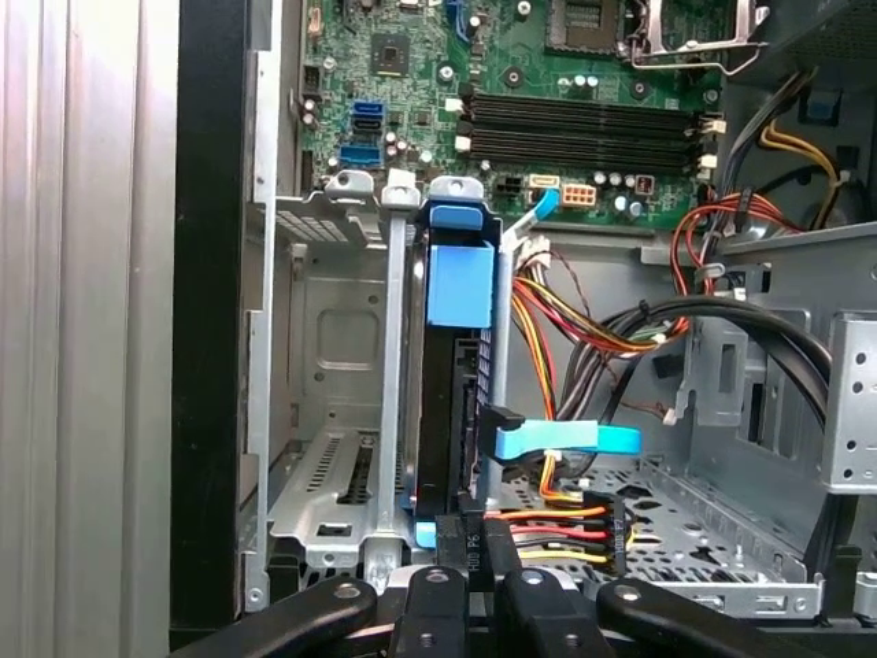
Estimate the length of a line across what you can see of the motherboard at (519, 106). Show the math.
Real size ≈ 23.8 cm
Endpoints: (301, 93), (714, 118)
Size in the image = √((714 - 301)² + (118 - 93)²) = 414 px
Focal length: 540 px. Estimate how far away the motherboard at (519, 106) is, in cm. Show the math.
Distance from the camera = focal length × real size / size in the image = 540 × 23.8 / 414 = 31.0 cm
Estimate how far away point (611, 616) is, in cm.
10.5
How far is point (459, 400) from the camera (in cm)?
18.7
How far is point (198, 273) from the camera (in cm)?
15.8
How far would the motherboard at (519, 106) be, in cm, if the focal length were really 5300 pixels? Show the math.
Distance from the camera = focal length × real size / size in the image = 5300 × 23.8 / 414 = 304.7 cm
